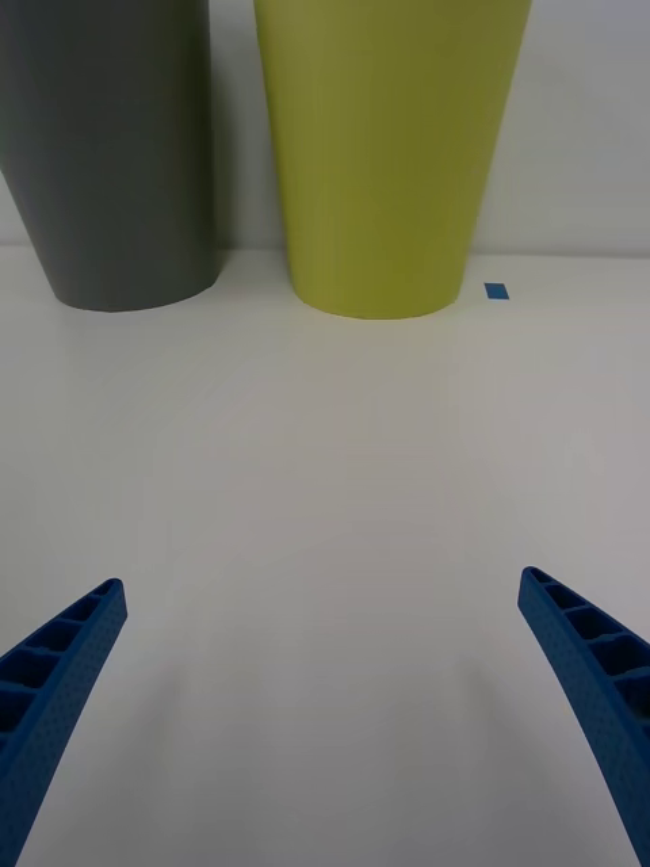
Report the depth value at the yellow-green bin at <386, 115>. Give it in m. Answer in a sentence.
The yellow-green bin at <386, 115> has a depth from the camera of 0.341 m.

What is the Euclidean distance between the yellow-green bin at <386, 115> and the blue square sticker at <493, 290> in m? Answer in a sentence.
Taking depth into account, the yellow-green bin at <386, 115> and the blue square sticker at <493, 290> are 0.208 m apart.

